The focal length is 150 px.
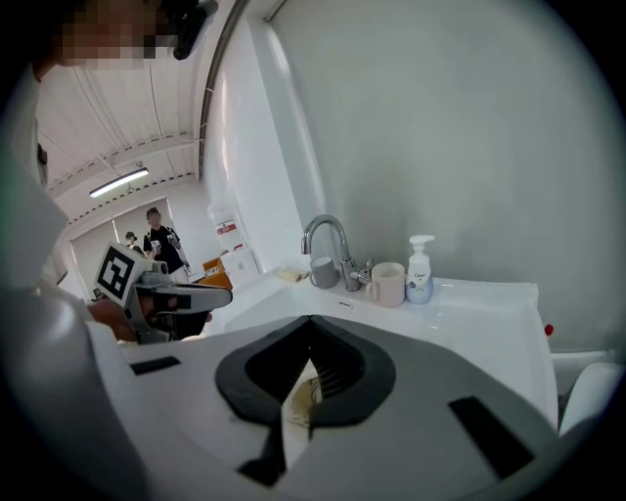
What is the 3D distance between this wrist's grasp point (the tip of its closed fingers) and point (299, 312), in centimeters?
58.0

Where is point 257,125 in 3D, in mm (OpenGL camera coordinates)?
(-286, 634, -633)

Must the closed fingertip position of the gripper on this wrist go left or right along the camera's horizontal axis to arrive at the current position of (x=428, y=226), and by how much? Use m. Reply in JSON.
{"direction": "right", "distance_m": 0.383}

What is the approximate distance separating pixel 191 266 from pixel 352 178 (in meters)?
4.25

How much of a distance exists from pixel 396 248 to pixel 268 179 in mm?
690

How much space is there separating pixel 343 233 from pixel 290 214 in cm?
35.8

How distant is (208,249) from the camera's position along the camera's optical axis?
338.2 centimetres

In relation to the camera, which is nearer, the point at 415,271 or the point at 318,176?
the point at 415,271

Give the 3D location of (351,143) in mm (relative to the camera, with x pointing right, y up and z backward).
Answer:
(153, 392, -493)

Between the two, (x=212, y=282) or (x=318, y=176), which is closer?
(x=318, y=176)

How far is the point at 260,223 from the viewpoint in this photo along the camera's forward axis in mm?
1028

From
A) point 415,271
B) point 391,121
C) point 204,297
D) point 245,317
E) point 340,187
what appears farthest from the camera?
point 340,187

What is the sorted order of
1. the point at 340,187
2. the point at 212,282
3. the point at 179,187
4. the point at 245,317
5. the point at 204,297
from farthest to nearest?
the point at 179,187
the point at 212,282
the point at 340,187
the point at 245,317
the point at 204,297

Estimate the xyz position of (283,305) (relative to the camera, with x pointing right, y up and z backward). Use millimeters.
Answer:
(-124, -264, -610)

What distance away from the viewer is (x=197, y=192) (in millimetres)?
3205

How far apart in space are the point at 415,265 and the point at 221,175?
6.193 ft

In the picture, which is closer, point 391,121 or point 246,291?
point 391,121

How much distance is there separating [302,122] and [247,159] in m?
0.44

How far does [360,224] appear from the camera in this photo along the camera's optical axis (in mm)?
600

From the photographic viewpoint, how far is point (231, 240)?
4.575 ft

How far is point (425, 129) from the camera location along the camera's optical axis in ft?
0.99

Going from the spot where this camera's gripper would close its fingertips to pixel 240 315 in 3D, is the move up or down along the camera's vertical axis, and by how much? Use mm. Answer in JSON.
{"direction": "down", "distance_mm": 217}

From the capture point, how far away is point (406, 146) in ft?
1.20

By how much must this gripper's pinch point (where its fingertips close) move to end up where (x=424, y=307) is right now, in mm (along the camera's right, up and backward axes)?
(280, -99, -187)

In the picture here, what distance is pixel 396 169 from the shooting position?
41.8 cm

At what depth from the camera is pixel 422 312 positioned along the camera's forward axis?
28.5 cm

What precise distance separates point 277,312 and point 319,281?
0.823 feet
